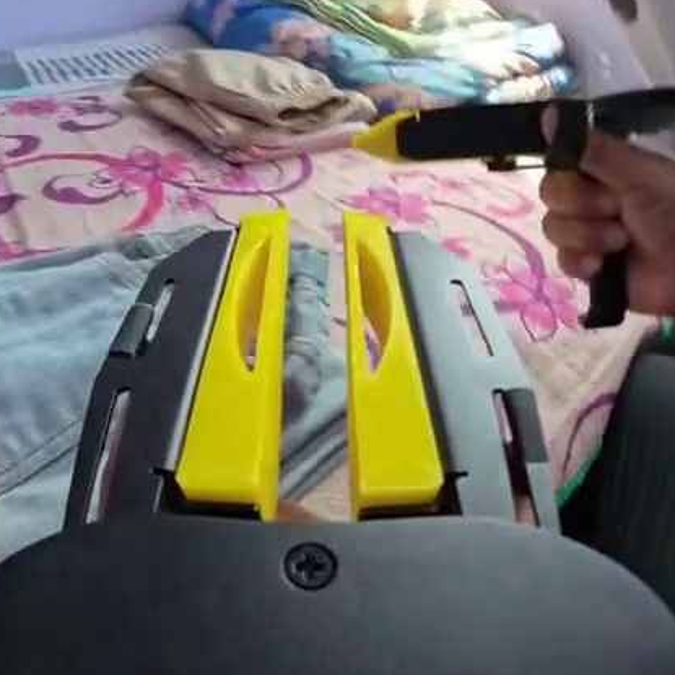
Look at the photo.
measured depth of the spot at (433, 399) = 8.0 cm
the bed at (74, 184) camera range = 53.7 cm
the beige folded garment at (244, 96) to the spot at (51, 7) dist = 111.7 cm
